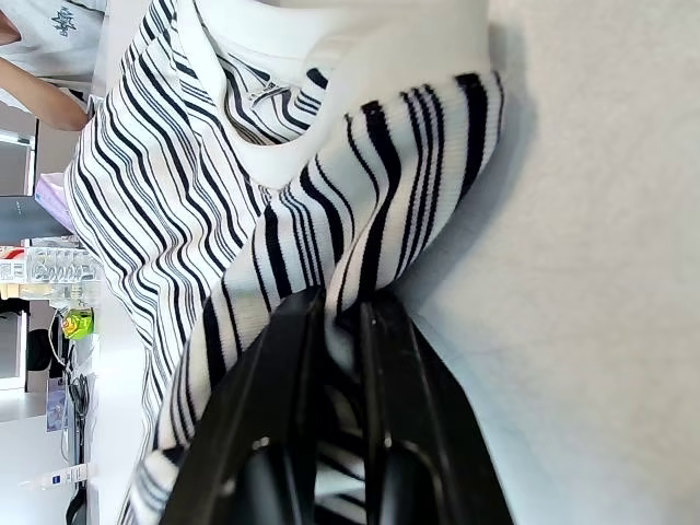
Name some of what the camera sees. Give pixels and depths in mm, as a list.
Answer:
- striped cloth [329,219]: 88 mm

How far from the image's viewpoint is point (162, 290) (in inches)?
7.21

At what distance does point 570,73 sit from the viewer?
67 mm

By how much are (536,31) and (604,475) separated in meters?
0.091

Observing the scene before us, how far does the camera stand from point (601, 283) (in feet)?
0.205

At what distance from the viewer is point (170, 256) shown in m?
0.180

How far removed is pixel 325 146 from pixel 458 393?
0.210ft

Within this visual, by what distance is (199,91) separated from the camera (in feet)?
0.523

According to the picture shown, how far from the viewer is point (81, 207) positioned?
232mm

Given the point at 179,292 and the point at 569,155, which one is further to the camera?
the point at 179,292

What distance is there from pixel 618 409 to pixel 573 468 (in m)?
0.015

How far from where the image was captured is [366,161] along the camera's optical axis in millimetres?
77

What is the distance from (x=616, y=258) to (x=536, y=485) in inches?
1.91

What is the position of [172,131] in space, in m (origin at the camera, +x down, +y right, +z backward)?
(-0.081, -0.098, -0.180)

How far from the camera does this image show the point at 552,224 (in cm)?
6.8

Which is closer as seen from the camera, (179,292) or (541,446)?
(541,446)

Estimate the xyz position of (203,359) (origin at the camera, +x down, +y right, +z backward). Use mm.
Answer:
(21, -40, -88)

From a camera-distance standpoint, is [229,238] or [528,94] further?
[229,238]
